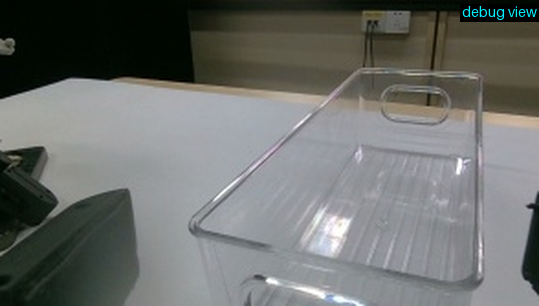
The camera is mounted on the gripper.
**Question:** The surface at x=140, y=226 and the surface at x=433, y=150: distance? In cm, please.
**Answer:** 25 centimetres.

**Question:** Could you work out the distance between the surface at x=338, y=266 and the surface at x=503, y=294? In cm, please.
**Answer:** 13 centimetres.

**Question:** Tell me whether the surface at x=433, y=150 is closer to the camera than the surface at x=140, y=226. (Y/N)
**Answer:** N.

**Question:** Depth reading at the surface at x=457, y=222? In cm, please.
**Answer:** 25 centimetres.

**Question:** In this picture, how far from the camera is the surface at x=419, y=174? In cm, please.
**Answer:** 31 centimetres.

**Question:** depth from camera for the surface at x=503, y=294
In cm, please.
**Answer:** 19 centimetres.

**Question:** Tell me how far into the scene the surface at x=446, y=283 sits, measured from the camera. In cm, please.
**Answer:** 11 centimetres.

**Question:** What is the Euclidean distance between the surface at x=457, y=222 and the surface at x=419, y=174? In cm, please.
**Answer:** 7 centimetres.

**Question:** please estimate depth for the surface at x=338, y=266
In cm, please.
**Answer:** 12 centimetres.

